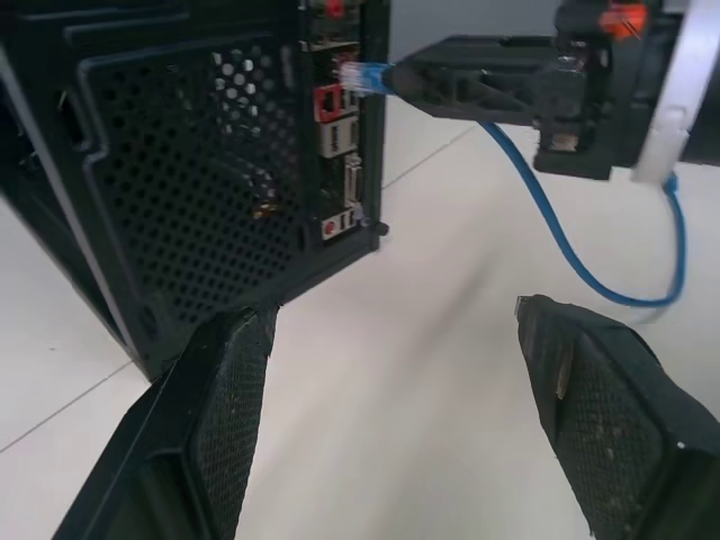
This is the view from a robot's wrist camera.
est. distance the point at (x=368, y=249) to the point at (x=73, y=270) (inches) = 8
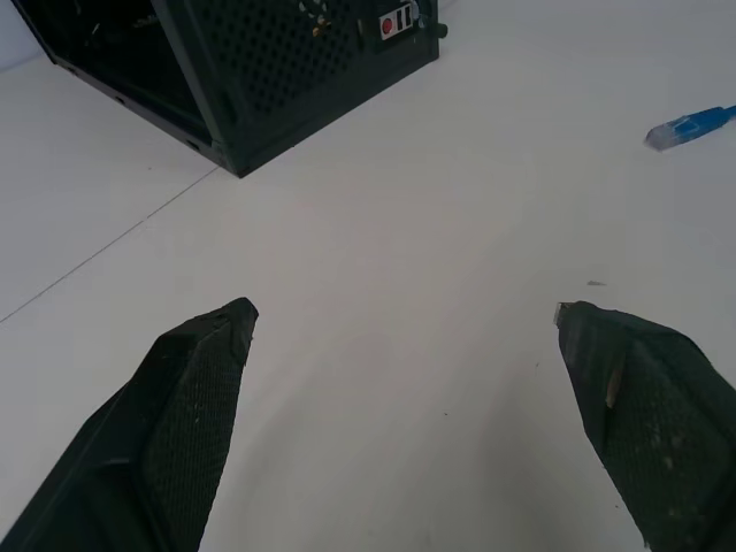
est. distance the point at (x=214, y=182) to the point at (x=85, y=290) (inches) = 4
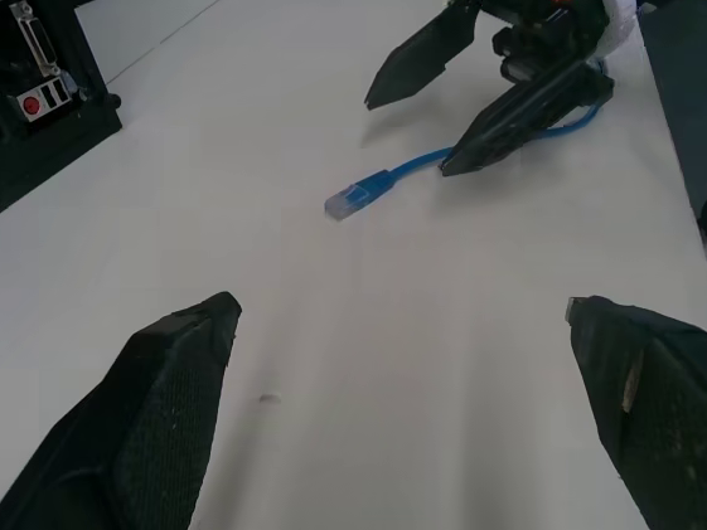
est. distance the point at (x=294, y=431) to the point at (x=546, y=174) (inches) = 8
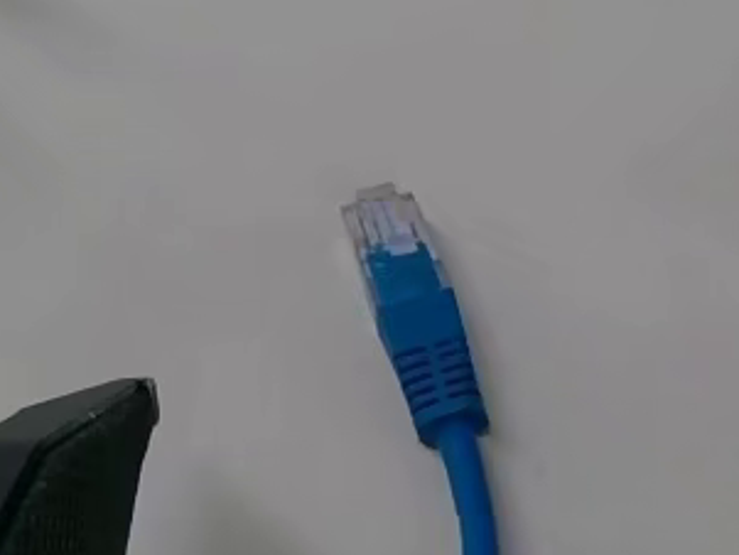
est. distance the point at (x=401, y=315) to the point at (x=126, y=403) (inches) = 2
